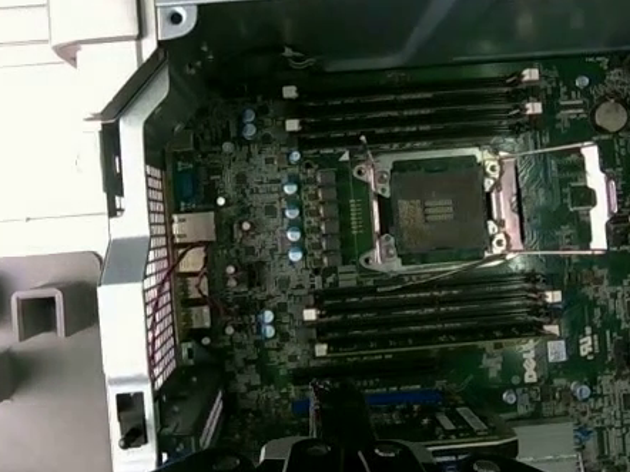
Prompt: How wide does the hand have to open to take the chip at 436,198, in cm? No need to be exact.
Response: 6 cm.

